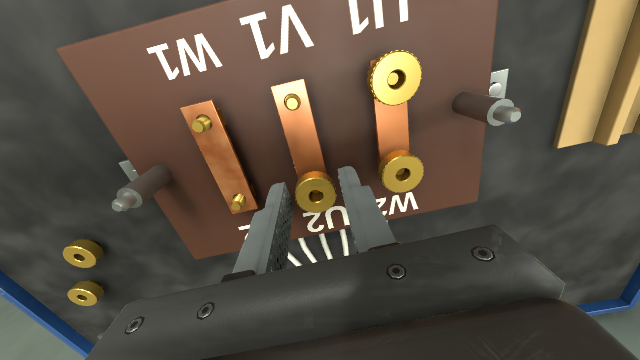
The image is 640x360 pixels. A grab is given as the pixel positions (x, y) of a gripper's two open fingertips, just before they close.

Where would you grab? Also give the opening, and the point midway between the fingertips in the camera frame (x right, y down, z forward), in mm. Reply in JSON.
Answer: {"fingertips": [[63, 232], [114, 262]], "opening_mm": 48, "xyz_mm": [-216, 64, 214]}

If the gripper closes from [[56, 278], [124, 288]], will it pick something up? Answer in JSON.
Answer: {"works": true}

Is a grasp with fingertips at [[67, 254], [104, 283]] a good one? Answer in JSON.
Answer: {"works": false, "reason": "finger_hits_object"}

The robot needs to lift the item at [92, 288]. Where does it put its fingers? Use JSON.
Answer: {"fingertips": [[66, 276], [114, 298]]}

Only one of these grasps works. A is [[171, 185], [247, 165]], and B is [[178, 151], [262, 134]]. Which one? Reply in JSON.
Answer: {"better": "B", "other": "blocked"}

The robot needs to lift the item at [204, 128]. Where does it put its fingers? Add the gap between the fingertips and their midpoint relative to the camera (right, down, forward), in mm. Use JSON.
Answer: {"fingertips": [[197, 166], [257, 151]], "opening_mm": 43, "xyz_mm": [-64, -14, 157]}

